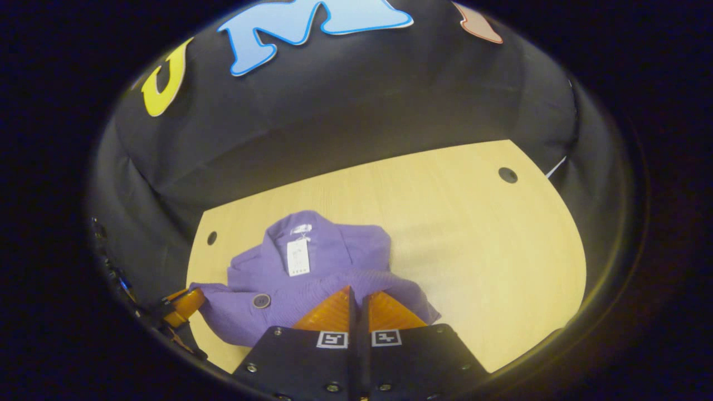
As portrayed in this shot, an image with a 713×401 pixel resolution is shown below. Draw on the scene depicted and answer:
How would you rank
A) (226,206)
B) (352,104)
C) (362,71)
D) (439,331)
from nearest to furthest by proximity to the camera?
1. (439,331)
2. (362,71)
3. (352,104)
4. (226,206)

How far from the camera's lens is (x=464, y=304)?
22.3 centimetres

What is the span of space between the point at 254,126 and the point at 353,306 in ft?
1.590

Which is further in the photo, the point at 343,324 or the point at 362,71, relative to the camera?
the point at 362,71

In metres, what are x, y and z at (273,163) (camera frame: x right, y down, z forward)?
(-0.255, -0.143, 0.486)

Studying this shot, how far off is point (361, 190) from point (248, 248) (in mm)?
381

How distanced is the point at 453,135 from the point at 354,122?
0.304 m

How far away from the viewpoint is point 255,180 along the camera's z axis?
53.6 cm

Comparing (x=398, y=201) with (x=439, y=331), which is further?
(x=398, y=201)

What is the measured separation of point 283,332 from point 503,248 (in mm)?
391

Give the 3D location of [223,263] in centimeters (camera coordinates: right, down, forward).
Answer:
(-43.6, 21.5, 42.9)

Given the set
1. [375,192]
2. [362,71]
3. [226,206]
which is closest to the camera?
[362,71]

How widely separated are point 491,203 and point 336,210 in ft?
1.252

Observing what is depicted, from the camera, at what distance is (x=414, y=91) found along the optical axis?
32.3 centimetres

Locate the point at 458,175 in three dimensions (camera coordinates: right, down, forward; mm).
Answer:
(270, -90, 416)

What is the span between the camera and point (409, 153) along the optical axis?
0.509 m

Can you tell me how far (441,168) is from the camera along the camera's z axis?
447 mm

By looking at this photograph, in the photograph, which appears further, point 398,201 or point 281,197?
point 281,197

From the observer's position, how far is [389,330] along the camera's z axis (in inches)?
2.75

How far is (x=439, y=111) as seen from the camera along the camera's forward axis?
14.77 inches

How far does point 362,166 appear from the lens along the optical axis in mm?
529

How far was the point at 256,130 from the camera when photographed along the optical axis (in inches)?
14.89

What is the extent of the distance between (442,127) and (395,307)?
509 mm
